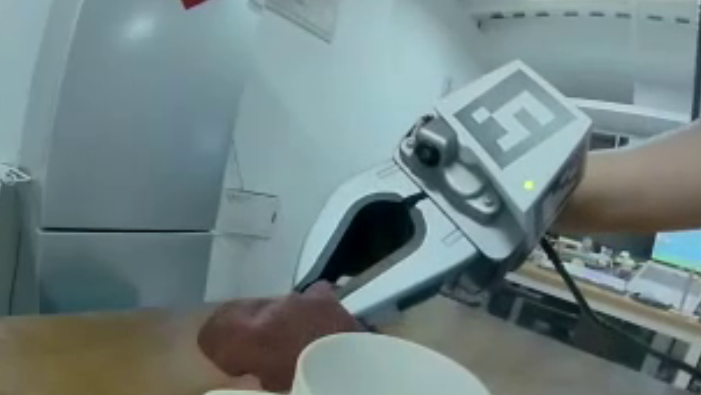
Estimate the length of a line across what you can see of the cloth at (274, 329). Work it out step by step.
True span ≈ 7.4 cm
Endpoints: (224, 372), (329, 284)
Apparent span = sqrt((329 - 224)^2 + (372 - 284)^2) = 137 px
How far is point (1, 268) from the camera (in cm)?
67.0
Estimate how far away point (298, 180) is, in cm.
155.1
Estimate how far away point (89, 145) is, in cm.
68.6
